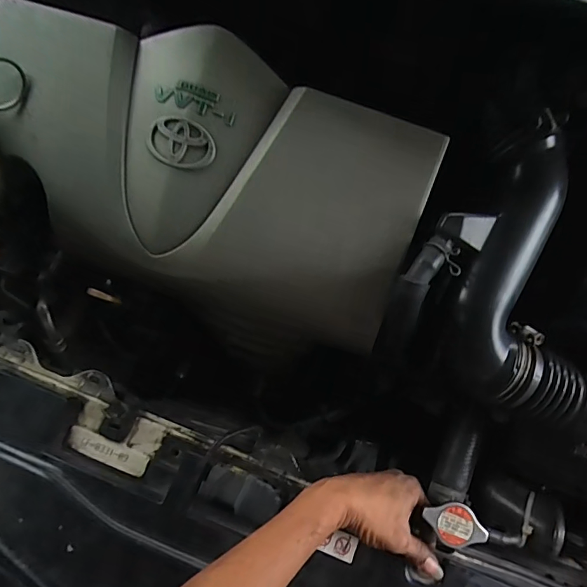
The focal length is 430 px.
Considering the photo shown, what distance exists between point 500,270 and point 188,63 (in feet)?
1.149

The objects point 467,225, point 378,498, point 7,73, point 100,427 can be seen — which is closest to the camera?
point 467,225

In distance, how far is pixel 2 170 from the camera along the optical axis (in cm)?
48.6

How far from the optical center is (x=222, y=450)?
0.501 meters

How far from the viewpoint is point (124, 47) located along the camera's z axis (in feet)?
1.500

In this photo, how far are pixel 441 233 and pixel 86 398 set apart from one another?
44.9cm

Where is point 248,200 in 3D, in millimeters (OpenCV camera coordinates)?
(-40, -88, 421)

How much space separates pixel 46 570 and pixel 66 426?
146mm

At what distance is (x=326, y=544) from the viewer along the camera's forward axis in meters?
0.444

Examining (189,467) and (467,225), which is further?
(189,467)

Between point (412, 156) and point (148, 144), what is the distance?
0.827 ft

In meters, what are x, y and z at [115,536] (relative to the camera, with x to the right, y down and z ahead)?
(-0.180, 0.251, 0.460)

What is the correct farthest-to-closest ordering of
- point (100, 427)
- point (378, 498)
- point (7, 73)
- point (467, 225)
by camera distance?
point (100, 427), point (7, 73), point (378, 498), point (467, 225)

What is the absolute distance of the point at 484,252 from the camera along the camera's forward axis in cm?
38.0

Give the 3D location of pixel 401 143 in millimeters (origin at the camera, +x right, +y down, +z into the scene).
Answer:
(99, -134, 384)

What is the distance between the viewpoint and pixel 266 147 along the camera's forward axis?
1.370 ft

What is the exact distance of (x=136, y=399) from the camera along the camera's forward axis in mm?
564

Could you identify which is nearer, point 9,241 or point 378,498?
point 378,498

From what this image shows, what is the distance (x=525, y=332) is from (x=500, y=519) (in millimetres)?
228

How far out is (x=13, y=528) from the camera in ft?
1.561

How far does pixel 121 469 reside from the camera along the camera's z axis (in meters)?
0.512

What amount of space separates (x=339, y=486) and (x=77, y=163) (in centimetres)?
42.1

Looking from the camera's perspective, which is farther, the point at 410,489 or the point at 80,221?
the point at 80,221
